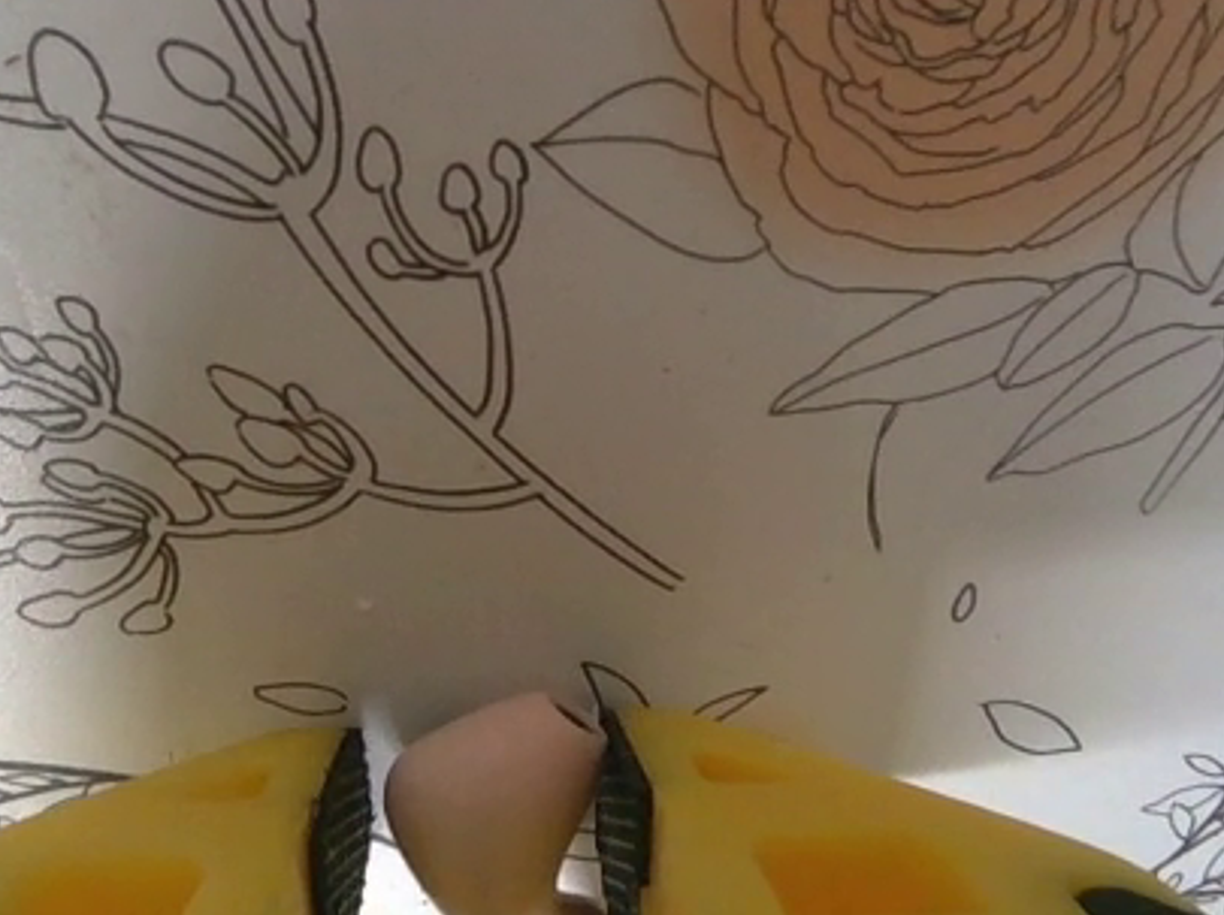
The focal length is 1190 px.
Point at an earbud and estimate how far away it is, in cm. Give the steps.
Pixel: (488, 798)
Edges: (397, 840), (573, 837)
Size in the image = √((573 - 397)² + (840 - 837)²) = 176 px
True size ≈ 1.3 cm
Depth = focal length · true size / size in the image = 1190 · 1.3 / 176 = 8.8 cm
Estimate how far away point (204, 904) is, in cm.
6.3
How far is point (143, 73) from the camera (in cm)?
6.9
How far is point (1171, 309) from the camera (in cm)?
7.9
